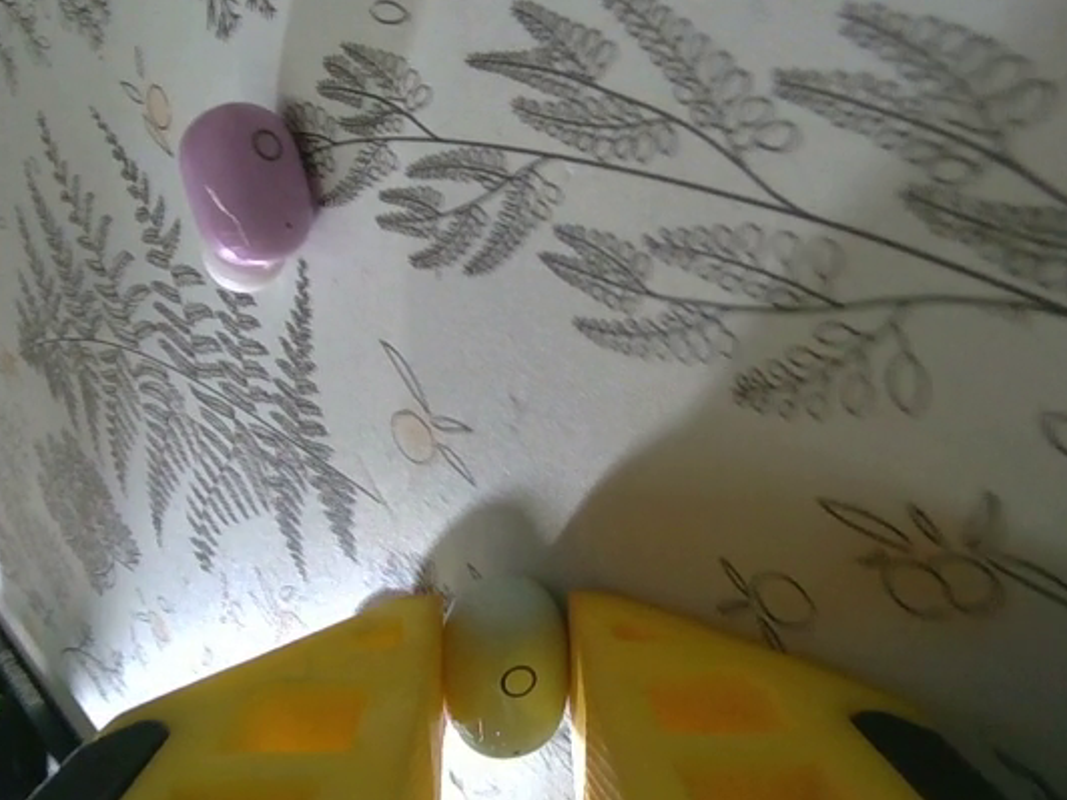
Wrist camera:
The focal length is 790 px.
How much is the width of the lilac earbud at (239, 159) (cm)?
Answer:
1.5
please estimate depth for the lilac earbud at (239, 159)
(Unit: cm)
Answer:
9.9
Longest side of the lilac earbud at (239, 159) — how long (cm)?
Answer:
2.4
